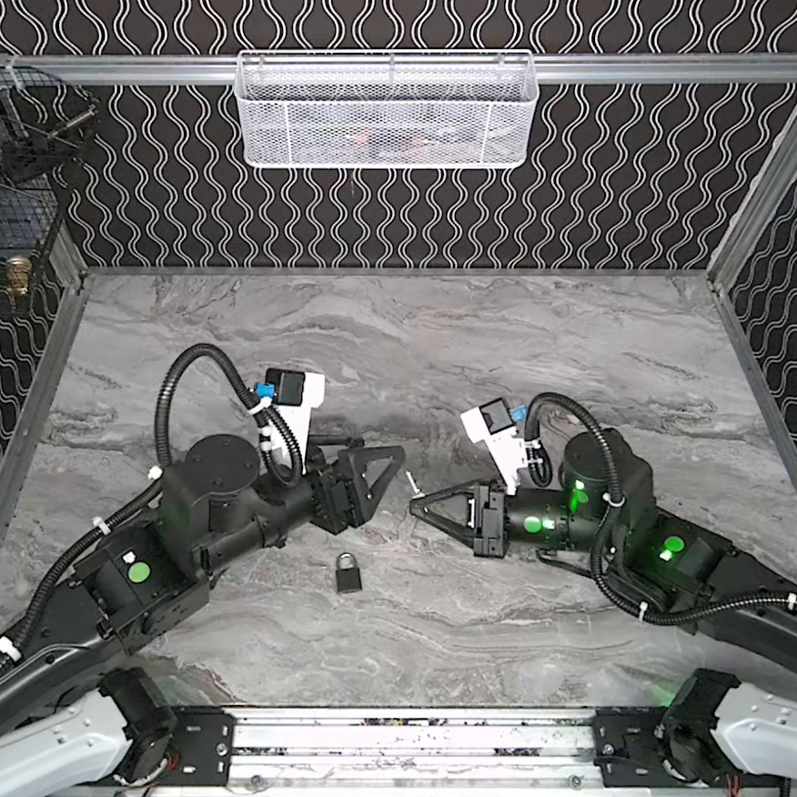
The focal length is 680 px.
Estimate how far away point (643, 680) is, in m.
0.810
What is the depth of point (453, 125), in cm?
96.2
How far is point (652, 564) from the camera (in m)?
0.569
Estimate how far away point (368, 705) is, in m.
0.794
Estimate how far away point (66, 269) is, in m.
1.221
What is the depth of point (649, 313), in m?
1.173
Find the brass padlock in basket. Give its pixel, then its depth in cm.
(16, 265), 82.6 cm
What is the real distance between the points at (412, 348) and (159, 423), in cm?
67.4
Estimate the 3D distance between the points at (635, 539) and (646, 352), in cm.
60.5
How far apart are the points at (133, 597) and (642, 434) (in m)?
0.787
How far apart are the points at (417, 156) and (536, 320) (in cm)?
39.0
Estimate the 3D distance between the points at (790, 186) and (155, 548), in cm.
107.4
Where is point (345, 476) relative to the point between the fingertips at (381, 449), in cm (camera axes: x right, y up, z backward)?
-3.4, -1.2, 7.6
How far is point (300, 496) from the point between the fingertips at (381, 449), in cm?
11.3
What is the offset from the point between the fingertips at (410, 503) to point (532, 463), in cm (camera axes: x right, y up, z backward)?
11.7, 4.7, 3.4
